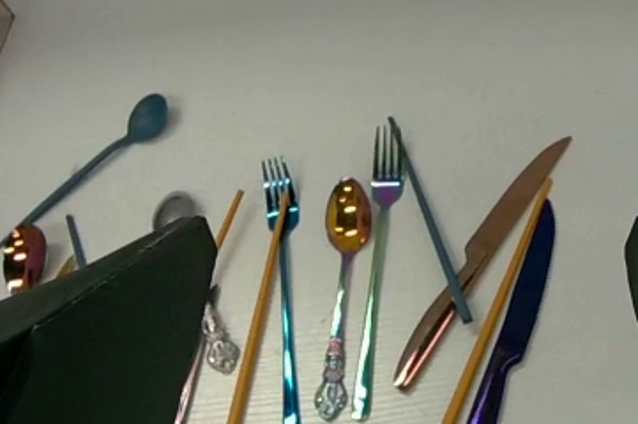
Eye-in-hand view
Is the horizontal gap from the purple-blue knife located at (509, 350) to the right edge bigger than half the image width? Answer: no
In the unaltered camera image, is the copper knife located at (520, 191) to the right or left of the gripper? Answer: right
